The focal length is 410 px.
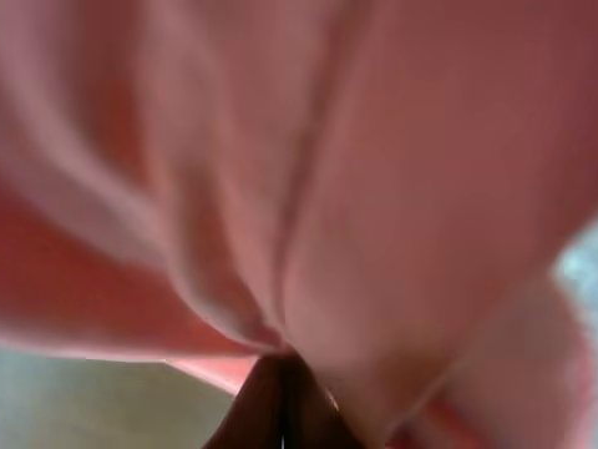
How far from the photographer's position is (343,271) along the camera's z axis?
3.83 inches

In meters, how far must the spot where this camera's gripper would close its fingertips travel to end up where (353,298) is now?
0.025

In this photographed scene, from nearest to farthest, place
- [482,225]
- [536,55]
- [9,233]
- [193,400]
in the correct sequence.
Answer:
1. [536,55]
2. [482,225]
3. [9,233]
4. [193,400]

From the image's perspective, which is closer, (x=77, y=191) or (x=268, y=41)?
(x=268, y=41)

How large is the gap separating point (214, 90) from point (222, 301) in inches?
2.23

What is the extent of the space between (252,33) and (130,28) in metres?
0.024

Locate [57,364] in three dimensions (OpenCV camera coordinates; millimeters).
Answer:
(-93, 54, 151)

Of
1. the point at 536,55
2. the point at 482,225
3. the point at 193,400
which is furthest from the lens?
the point at 193,400

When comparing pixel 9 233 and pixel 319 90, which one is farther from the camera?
pixel 9 233

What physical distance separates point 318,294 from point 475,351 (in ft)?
0.141

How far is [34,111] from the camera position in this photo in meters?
0.088

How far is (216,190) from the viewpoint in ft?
0.304

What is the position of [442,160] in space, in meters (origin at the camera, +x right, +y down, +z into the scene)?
(0.027, -0.012, 0.077)

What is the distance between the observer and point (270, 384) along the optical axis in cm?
7.4

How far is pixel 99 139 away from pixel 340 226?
5.8 centimetres

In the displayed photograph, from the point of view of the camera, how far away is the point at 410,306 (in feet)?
0.327

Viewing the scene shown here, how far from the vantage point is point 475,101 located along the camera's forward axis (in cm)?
6.9

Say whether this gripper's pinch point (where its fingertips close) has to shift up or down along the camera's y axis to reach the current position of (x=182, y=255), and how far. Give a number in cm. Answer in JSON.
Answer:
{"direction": "up", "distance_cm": 2.7}

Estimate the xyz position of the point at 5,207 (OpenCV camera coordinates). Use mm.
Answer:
(-81, -5, 107)

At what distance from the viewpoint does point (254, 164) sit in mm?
87

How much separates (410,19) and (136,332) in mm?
113

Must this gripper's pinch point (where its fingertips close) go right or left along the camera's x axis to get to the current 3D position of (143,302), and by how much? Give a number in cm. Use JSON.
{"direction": "left", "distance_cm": 4.2}

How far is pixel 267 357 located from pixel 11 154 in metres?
0.080

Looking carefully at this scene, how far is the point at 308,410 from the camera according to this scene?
0.064 m

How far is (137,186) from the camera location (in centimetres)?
9.6

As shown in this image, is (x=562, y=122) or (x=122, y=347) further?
(x=122, y=347)

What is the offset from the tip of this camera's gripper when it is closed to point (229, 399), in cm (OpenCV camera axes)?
(-2.1, 2.9, 5.0)
